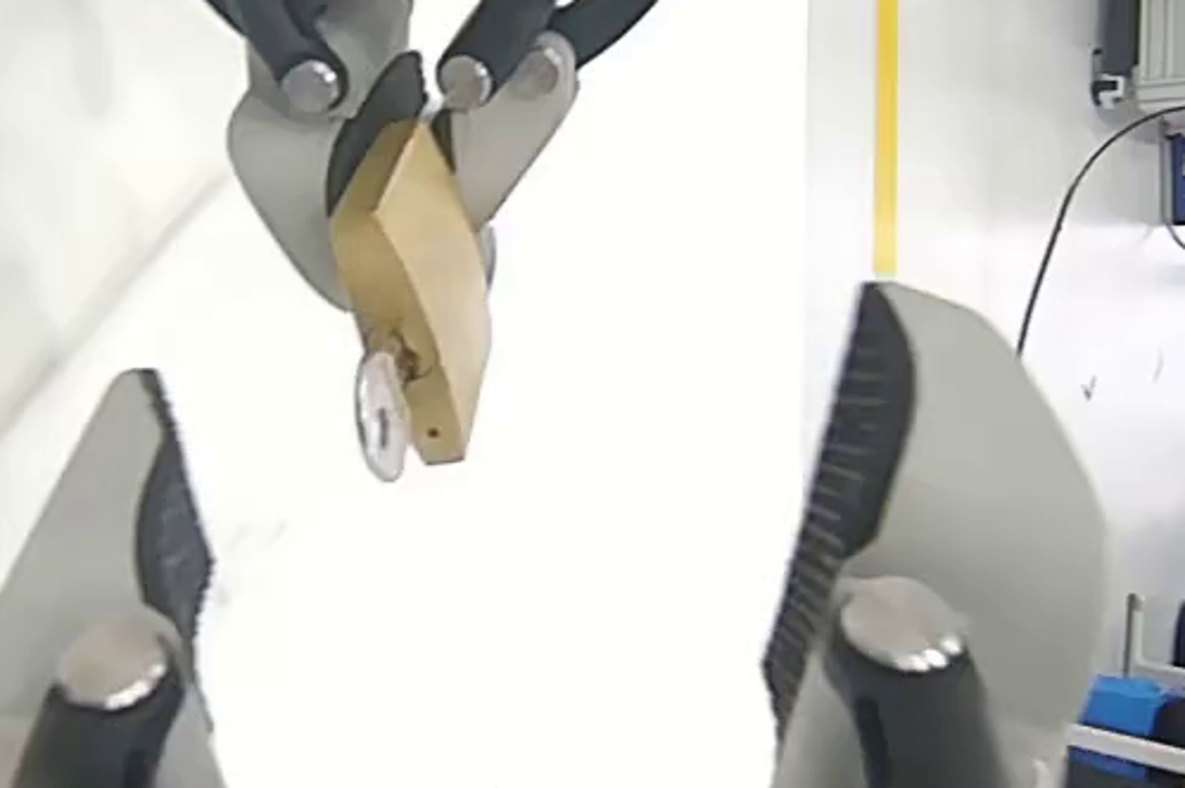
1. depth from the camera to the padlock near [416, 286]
Around 17.2cm.
